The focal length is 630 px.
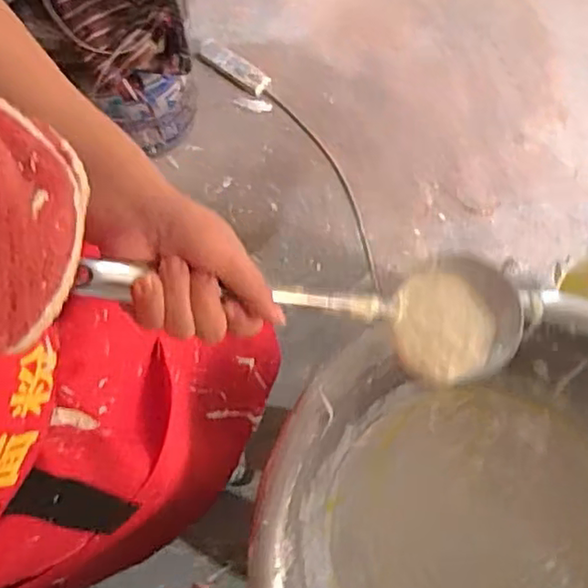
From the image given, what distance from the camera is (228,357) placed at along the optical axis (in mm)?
688

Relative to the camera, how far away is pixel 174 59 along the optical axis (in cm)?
112.3

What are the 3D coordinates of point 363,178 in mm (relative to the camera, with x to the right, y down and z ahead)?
(186, -307, 1669)

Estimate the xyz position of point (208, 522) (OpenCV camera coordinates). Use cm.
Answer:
(-18.0, 48.2, 132.3)

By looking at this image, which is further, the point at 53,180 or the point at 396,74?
the point at 396,74

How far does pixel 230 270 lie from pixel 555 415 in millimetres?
543

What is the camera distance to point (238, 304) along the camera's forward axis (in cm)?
37.6

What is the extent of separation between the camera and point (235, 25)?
161.1 centimetres

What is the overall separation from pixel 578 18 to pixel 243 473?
1441mm

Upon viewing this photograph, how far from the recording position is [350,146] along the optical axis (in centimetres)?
167.6

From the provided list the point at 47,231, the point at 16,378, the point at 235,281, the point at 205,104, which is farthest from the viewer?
the point at 205,104

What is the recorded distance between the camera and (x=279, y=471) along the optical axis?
1.916ft

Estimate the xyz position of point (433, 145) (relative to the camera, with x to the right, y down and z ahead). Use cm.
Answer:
(36.3, -38.7, 163.6)

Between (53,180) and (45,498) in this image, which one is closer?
(53,180)

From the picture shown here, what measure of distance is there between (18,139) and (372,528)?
655 millimetres

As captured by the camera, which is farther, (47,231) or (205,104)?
(205,104)

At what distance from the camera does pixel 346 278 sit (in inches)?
57.81

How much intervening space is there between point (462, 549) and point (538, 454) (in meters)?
0.146

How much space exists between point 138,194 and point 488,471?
591 mm

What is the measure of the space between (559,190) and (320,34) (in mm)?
730

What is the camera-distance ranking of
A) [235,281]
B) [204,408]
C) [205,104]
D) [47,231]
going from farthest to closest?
[205,104]
[204,408]
[235,281]
[47,231]

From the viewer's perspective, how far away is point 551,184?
1565mm

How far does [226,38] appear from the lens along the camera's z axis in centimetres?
161.7
